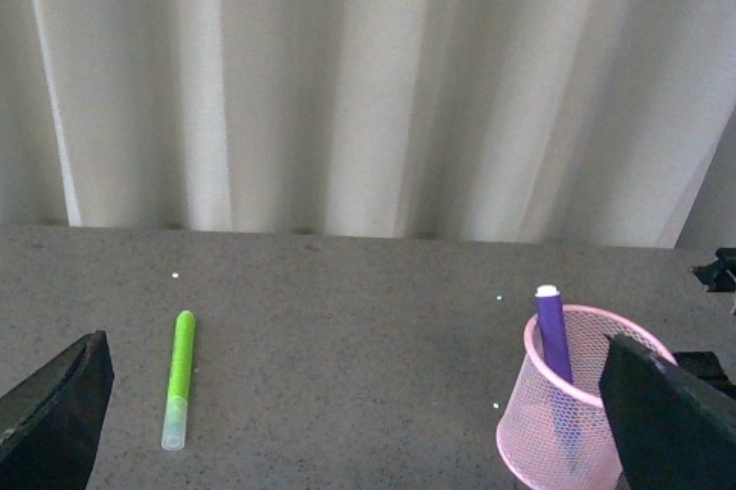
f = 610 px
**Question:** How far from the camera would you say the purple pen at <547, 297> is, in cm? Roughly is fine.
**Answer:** 38 cm

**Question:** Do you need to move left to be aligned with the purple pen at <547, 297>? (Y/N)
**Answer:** N

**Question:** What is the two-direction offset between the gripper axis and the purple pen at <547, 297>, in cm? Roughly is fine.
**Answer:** right 15 cm, down 16 cm

